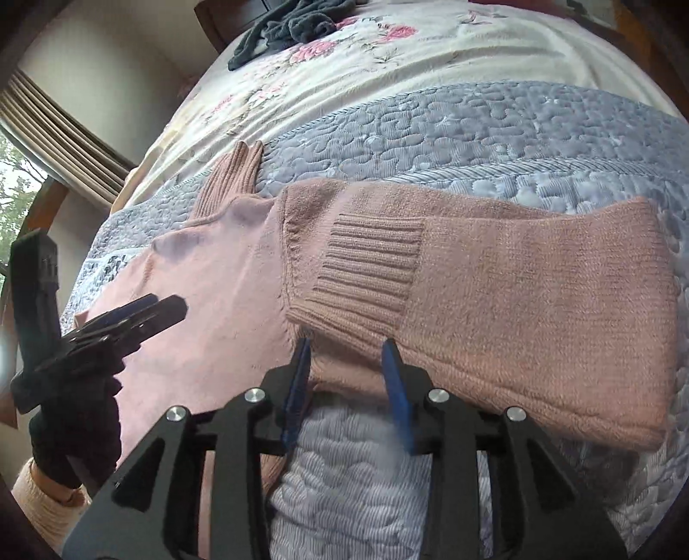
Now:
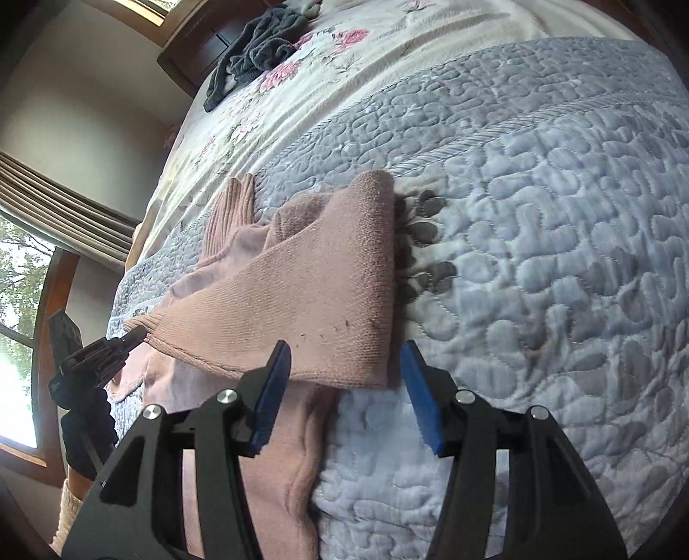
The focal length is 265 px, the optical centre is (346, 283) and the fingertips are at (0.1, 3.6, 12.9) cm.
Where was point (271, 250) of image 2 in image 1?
[272, 227]
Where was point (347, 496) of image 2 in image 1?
[310, 504]
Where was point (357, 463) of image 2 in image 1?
[324, 472]
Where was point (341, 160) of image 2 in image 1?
[362, 150]
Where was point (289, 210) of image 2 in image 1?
[298, 189]
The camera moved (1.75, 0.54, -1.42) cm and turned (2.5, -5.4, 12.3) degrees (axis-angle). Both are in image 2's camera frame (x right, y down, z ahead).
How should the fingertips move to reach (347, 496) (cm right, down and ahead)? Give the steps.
Match in image 1: (310, 504)
Lens distortion: too large to triangulate
Depth ~ 12.6 cm
Right of the camera ~ 0.1 cm
Down from the camera ~ 13.3 cm
Offset = (right, down, depth) - fingertips = (0.1, 13.3, 12.6) - (0.1, 3.6, 12.9) = (0.0, 9.7, -0.3) cm
Is that point where the fingertips would close? no
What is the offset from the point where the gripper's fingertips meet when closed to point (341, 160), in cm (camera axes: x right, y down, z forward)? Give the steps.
Match in image 1: (362, 150)
Lens distortion: small
Corrected for the turn = (362, 150) rotated by (-2.5, 5.4, -12.3) degrees = (359, 160)
Shift in x = 359 - 341 = 18 px
Pixels from centre = 359 - 346 = 13 px
Depth = (focal length * move right - pixels from centre * move ahead) / shift = (265 * 1.75 - 13 * (-1.42)) / 18 = (463.75 - (-18.46)) / 18 = 482.21 / 18 = 26.8 cm
Right of the camera ~ -0.5 cm
Down from the camera ~ -13.5 cm
Offset = (right, down, depth) - fingertips = (-0.5, -13.5, 26.8) - (0.1, 3.6, 12.9) = (-0.6, -17.1, 13.9) cm
Is that point where the fingertips would close? no
